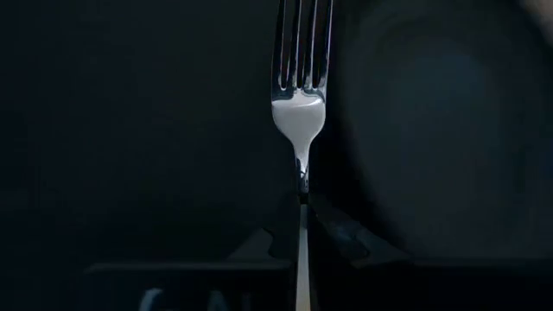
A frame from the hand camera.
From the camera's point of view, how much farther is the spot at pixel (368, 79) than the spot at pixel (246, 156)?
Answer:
About 1.8 inches.
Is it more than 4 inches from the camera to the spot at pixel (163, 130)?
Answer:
Yes.
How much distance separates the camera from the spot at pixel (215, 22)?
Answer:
About 6.6 inches from the camera.
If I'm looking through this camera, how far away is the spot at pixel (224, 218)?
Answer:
It's roughly 5.8 inches from the lens.
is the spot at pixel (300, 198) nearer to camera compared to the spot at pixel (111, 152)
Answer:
Yes.
